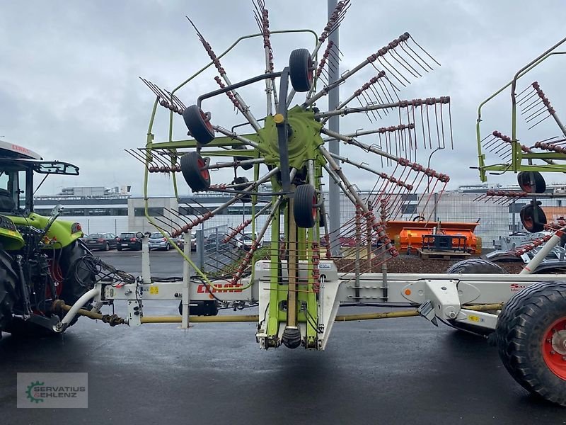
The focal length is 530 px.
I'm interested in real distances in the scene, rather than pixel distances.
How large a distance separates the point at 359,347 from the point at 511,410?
2.33 m

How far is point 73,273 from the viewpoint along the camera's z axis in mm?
6938

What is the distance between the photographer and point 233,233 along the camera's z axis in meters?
5.53

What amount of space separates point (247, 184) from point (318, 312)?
150cm

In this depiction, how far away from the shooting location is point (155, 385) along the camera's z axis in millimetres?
5320

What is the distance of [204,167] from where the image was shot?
4.86m

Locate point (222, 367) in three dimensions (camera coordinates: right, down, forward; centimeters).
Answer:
(-67, 173, 585)

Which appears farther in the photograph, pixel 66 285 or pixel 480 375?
pixel 66 285

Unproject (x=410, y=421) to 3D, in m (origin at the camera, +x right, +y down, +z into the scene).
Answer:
(1.06, 1.74, 4.38)

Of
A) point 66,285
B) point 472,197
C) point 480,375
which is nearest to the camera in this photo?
point 480,375

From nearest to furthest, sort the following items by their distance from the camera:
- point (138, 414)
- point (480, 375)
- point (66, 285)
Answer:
point (138, 414)
point (480, 375)
point (66, 285)

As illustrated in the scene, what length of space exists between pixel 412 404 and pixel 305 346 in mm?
1085

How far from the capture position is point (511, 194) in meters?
6.36

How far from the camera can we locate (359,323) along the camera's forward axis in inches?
318

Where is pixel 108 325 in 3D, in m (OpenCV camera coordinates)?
(-2.65, 1.71, 7.99)

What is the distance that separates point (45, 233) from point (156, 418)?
300cm

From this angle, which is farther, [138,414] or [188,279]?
[188,279]

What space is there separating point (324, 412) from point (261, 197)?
7.33 feet

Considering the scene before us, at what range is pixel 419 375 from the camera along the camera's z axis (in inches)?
219

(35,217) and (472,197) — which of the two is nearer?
(35,217)

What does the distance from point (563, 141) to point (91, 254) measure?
6.11 m

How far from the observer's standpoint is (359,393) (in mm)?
5035

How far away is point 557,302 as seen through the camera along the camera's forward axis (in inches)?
181
